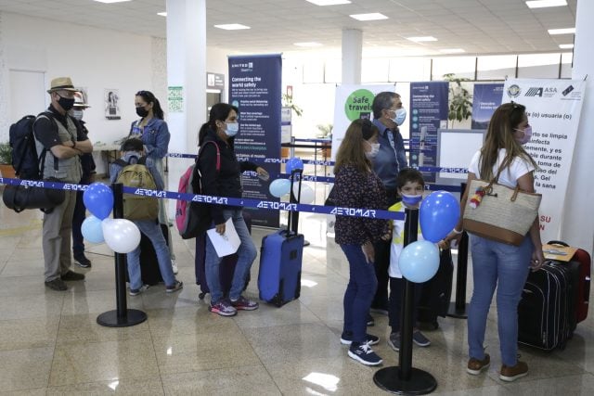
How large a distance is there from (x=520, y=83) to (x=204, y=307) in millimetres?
3528

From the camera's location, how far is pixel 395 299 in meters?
3.29

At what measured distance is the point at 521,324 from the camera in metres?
3.31

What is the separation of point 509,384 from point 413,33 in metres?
11.8

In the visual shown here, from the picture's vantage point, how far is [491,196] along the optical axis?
2.71 metres

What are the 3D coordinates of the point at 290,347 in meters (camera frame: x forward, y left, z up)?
(3.32, 0.04, -0.90)

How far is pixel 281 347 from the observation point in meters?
3.32

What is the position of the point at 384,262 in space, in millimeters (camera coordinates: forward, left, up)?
(3762, -599, -444)

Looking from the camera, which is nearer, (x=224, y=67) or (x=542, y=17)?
(x=542, y=17)

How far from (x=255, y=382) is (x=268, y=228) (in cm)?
422

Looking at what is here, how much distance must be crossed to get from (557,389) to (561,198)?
2579mm

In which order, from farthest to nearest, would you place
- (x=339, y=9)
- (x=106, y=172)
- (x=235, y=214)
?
1. (x=106, y=172)
2. (x=339, y=9)
3. (x=235, y=214)

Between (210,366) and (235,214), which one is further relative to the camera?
(235,214)

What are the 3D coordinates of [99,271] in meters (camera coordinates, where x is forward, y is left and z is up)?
(4.92, 1.76, -0.66)

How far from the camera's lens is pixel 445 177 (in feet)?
22.3

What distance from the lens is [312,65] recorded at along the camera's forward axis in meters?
21.6

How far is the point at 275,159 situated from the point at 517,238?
380 centimetres

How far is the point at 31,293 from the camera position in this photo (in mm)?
4273

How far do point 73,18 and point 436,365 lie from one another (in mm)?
10962

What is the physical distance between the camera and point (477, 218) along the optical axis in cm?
275

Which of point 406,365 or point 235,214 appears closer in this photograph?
point 406,365

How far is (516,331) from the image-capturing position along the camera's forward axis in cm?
287

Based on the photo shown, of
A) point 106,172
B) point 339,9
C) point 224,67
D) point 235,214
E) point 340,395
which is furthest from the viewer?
point 224,67
